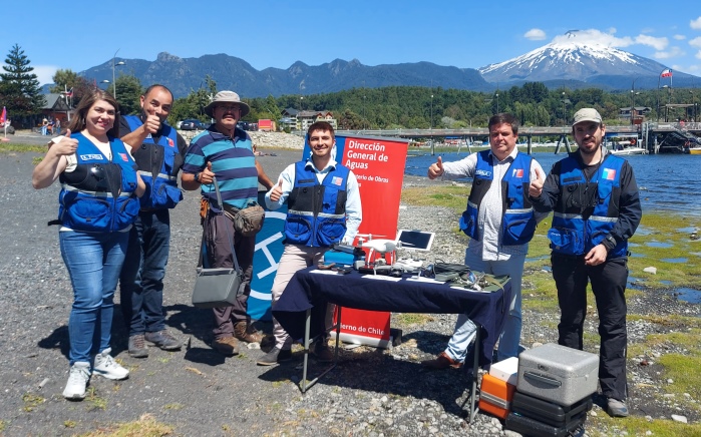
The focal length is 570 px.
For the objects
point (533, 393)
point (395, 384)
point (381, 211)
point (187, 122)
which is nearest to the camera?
point (533, 393)

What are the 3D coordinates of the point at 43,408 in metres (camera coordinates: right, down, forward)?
(-2.37, 1.47, 4.37)

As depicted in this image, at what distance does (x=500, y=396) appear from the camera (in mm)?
4395

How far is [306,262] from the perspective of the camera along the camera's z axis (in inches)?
212

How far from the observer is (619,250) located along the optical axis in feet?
15.4

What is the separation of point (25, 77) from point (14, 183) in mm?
67714

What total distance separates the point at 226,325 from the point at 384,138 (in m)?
2.55

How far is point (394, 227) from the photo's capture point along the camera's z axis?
20.4ft

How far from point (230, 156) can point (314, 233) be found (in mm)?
1202

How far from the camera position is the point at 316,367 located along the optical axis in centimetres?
555

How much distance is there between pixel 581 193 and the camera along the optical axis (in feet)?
15.5

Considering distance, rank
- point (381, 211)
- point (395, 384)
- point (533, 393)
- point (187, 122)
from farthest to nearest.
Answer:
1. point (187, 122)
2. point (381, 211)
3. point (395, 384)
4. point (533, 393)

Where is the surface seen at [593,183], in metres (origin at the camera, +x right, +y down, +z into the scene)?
(2.01, -0.29, 4.70)

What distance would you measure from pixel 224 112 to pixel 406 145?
193 cm

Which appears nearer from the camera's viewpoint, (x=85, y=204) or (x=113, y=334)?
(x=85, y=204)

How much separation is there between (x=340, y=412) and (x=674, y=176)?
172ft

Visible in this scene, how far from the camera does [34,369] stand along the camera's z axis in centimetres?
506

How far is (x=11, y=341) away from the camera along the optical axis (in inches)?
224

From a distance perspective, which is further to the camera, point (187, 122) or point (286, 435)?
point (187, 122)

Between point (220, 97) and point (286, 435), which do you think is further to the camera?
point (220, 97)

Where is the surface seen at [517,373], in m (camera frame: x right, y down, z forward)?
(1.26, 1.16, 4.26)

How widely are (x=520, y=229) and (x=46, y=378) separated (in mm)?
4308

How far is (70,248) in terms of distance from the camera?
4.42 metres
